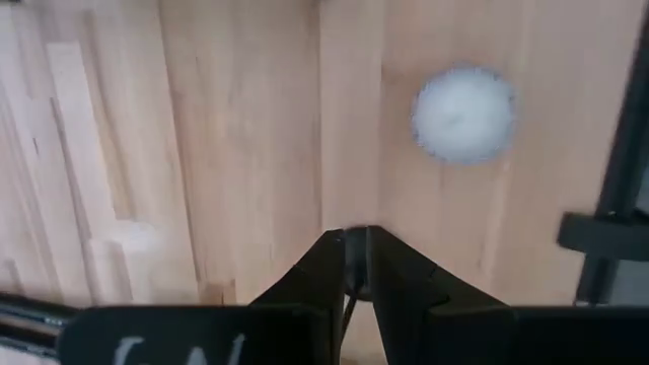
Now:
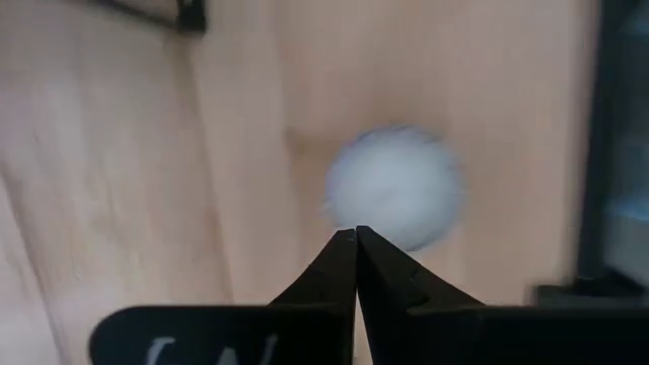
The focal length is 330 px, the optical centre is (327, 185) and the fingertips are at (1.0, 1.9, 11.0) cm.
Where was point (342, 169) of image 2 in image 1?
[426, 94]
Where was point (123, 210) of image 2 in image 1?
[251, 124]
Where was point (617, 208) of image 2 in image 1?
out of view
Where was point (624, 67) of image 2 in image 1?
out of view
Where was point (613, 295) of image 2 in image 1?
[632, 224]
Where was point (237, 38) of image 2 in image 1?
out of view
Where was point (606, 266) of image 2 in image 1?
[635, 207]
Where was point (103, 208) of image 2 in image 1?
[237, 122]
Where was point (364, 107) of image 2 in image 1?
[447, 49]
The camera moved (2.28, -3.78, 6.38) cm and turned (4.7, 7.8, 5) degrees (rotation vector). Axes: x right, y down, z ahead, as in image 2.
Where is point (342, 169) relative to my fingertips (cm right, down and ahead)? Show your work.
Same point in image 1: (426, 94)
Lens distortion: small
With the camera's turn undone = (426, 94) rotated by (-4.7, -7.8, -5) degrees = (371, 119)
Disparity in y = 119 - 169 = -50 px
Pixels from centre = 119 - 185 = -66 px
Depth = (focal length * move down - pixels from centre * move ahead) / disparity = (330 * (-3.78) - (-66) * 6.38) / (-50) = (-1247.4 - (-421.08)) / (-50) = -826.32 / (-50) = 16.5 cm
Right of the camera = (x - centre x) * depth / focal length = (342 - 327) * 16.5 / 330 = 0.8 cm
Down from the camera = (y - centre y) * depth / focal length = (169 - 185) * 16.5 / 330 = -0.8 cm
From the fingertips = (right, down, depth) - fingertips = (0.8, -0.8, 16.5) - (1.0, 1.9, 11.0) = (-0.2, -2.7, 5.5) cm
Would closing now pinch that exact spot? no
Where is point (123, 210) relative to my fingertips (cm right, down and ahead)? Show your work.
Same point in image 1: (251, 124)
Lens distortion: small
With the camera's turn undone = (251, 124) rotated by (-4.7, -7.8, -5) degrees = (199, 159)
Disparity in x = 199 - 123 = 76 px
Pixels from centre = 199 - 327 = -128 px
Depth = (focal length * move right - pixels from centre * move ahead) / disparity = (330 * 2.28 - (-128) * 6.38) / 76 = (752.4 - (-816.64)) / 76 = 1569.04 / 76 = 20.6 cm
Right of the camera ≈ -12.9 cm
Down from the camera ≈ 1.6 cm
From the fingertips = (right, down, depth) - fingertips = (-12.9, 1.6, 20.6) - (1.0, 1.9, 11.0) = (-13.9, -0.3, 9.6) cm
Would closing now pinch that exact spot? no
